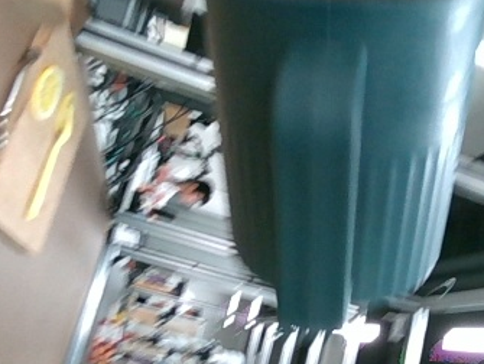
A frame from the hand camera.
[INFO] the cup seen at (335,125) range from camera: 145 millimetres.
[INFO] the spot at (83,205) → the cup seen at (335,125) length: 1198 millimetres.
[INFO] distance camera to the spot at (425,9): 143 millimetres.
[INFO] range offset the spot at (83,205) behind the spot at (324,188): 1128 millimetres.
